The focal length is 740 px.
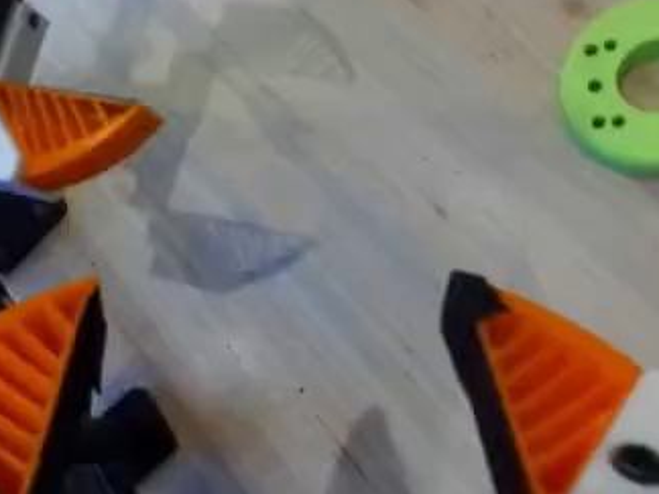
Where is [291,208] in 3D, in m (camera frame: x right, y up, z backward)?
(-0.023, 0.023, -0.436)

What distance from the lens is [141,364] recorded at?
1.447 ft

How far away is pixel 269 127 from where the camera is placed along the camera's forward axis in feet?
1.488

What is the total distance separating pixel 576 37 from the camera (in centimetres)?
40.9

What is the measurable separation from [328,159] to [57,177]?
190mm

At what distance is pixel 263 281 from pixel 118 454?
127 millimetres

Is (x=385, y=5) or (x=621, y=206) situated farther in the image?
(x=385, y=5)

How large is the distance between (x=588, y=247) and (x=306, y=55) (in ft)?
0.652

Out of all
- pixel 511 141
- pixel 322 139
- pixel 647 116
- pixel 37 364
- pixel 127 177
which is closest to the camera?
pixel 37 364

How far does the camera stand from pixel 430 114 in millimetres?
424

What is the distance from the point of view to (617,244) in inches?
14.91

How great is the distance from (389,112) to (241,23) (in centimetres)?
12.2

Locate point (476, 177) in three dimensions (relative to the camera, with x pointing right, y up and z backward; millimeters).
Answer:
(78, 37, -408)

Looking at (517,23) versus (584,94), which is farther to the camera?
(517,23)

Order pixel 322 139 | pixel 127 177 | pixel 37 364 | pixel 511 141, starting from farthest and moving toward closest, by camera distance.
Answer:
pixel 127 177, pixel 322 139, pixel 511 141, pixel 37 364

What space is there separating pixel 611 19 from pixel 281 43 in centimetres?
18.7

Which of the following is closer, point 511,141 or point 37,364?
point 37,364

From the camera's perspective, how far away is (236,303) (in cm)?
43.2

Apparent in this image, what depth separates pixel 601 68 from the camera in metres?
0.382

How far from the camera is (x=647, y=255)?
374 millimetres

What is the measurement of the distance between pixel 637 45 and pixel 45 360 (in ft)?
1.075

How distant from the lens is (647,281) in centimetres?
37.1

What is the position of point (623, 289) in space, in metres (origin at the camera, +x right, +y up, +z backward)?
(0.141, -0.021, -0.373)
